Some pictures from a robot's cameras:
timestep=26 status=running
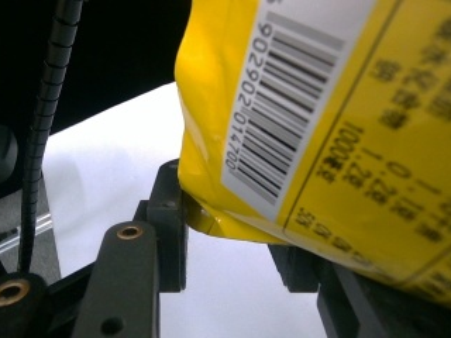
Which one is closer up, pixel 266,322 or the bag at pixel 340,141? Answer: The bag at pixel 340,141.
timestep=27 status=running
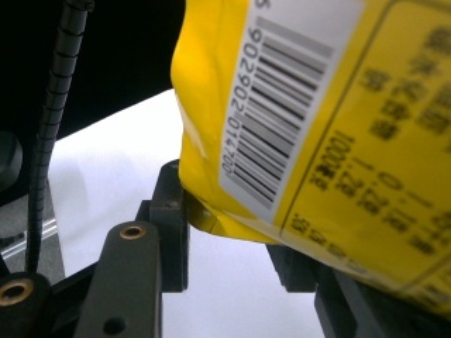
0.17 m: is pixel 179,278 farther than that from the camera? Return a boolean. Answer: False
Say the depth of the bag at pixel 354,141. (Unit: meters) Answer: 0.048 m.
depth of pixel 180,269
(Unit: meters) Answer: 0.085 m.
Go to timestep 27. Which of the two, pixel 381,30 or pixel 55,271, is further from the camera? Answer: Pixel 55,271.
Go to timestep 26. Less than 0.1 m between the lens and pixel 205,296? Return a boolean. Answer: False
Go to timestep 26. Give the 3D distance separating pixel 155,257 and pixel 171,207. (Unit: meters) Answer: 0.017 m.
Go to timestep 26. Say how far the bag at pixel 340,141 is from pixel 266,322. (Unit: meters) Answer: 0.172 m.
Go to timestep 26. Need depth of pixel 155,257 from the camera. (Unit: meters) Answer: 0.064 m.
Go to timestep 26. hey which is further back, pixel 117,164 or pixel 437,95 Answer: Pixel 117,164.
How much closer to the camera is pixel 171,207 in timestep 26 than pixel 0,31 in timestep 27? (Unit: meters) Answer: 0.524 m.
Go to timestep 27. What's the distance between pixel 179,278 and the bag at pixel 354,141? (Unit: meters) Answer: 0.061 m.
